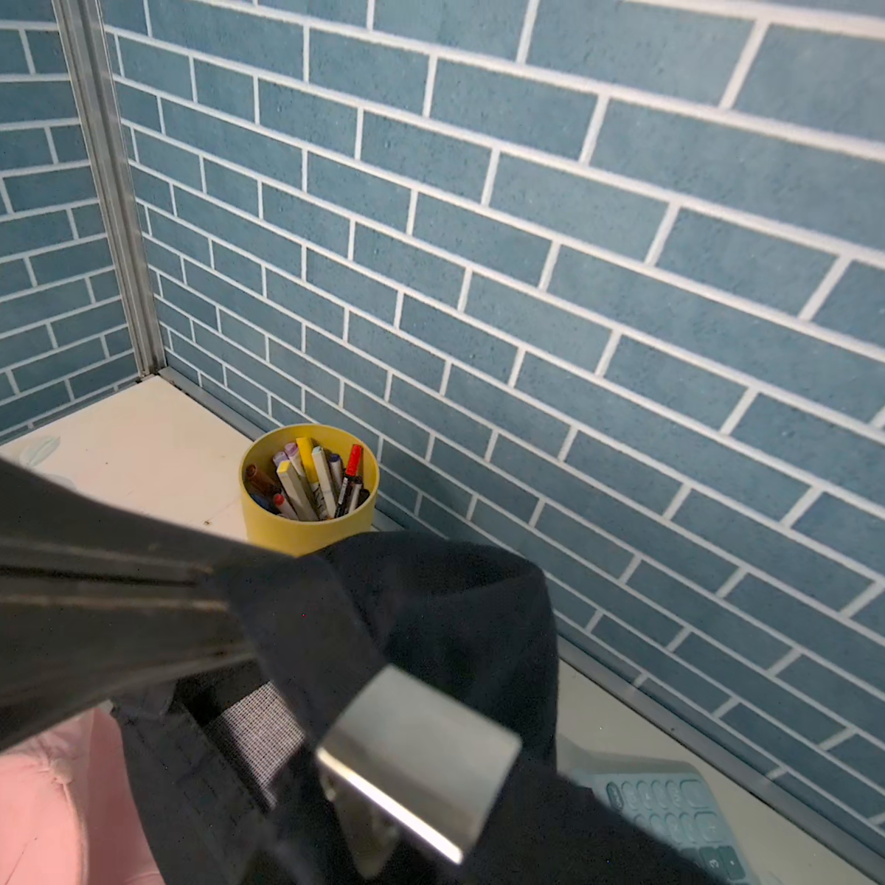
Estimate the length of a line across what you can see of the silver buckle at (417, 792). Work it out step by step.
Real size ≈ 2.1 cm
Edges: (322, 740), (482, 828)
Size in pixels = √((482 − 322)² + (828 − 740)²) = 183 px
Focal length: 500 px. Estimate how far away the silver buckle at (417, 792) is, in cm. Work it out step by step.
Depth = focal length × real size / size in pixels = 500 × 2.1 / 183 = 5.7 cm
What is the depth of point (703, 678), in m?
0.451
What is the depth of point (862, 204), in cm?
26.1
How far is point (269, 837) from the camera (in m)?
0.067
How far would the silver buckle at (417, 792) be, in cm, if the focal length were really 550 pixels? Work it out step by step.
Depth = focal length × real size / size in pixels = 550 × 2.1 / 183 = 6.3 cm
